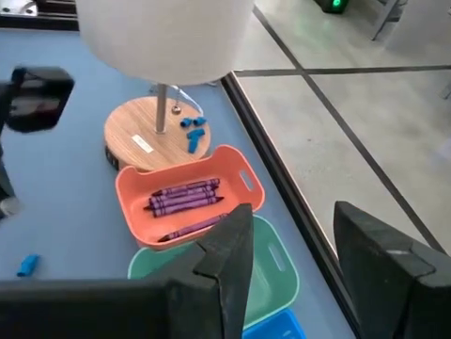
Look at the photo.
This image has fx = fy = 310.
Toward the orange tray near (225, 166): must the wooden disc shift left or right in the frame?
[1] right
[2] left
1
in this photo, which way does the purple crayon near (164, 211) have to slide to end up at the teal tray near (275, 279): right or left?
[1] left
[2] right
2
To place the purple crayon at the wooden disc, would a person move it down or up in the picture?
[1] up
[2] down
1
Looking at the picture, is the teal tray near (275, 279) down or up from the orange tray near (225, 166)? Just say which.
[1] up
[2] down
2
